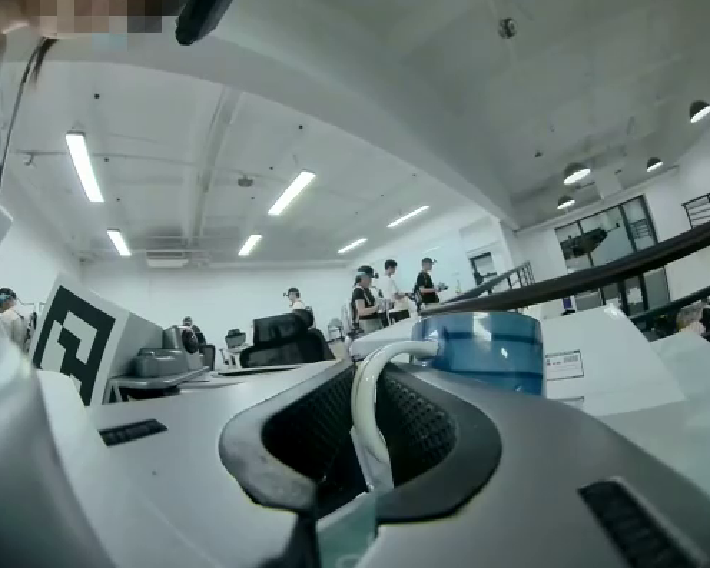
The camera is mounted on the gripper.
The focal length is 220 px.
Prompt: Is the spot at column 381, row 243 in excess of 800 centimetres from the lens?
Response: No.

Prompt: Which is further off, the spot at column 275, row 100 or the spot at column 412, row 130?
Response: The spot at column 412, row 130.

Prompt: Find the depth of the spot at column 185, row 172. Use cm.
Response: 256 centimetres.

